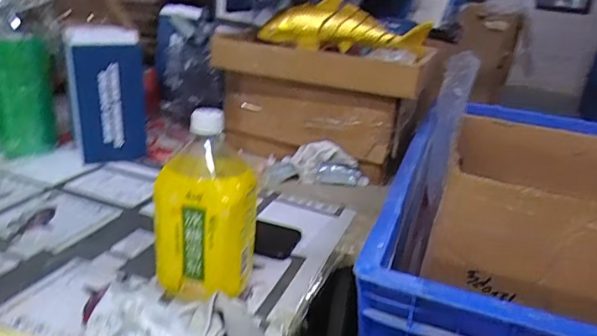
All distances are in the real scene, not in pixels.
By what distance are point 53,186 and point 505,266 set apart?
650mm

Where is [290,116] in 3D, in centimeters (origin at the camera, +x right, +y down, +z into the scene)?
(-1.4, -9.6, 87.3)

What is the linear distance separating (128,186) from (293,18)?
0.403 metres

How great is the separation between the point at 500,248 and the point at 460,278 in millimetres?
51

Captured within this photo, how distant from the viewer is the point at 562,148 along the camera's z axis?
0.668m

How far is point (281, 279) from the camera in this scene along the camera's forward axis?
1.835 feet

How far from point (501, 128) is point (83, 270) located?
22.97 inches

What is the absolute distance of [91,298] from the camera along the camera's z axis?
1.637 feet

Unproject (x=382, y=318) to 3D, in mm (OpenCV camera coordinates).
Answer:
(78, 141, 439)

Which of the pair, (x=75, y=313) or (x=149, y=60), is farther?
(x=149, y=60)

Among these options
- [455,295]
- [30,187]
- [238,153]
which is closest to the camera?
[455,295]

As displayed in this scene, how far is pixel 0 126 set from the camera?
2.692 ft

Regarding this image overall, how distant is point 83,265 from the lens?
554 millimetres

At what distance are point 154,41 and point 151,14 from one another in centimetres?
7.0

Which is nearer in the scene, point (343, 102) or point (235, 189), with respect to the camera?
point (235, 189)

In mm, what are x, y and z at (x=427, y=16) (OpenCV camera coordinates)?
(331, -388, 1206)

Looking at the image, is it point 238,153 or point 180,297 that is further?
point 238,153

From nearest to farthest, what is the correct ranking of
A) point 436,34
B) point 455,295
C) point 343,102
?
point 455,295 < point 343,102 < point 436,34

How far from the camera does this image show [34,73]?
2.642 ft

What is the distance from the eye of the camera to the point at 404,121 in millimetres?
880

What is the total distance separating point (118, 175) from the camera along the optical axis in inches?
31.80

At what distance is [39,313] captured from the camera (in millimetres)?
469

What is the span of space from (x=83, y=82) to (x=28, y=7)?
0.495 ft
